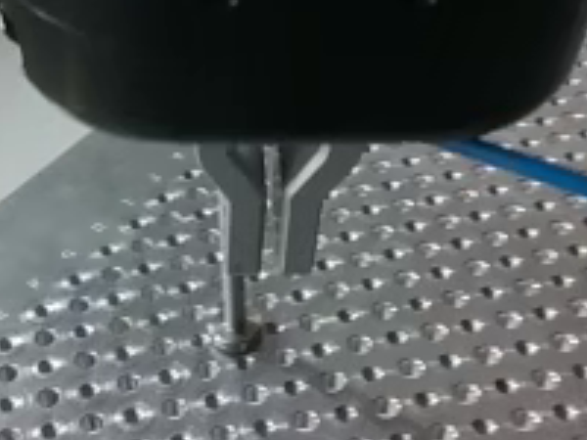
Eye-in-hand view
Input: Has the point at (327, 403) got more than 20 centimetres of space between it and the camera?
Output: Yes.
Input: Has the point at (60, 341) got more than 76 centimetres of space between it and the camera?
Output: No.
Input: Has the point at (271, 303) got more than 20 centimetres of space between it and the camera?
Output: Yes.
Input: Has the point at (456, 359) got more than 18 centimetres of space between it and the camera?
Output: Yes.
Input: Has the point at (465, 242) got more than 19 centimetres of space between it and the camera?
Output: Yes.
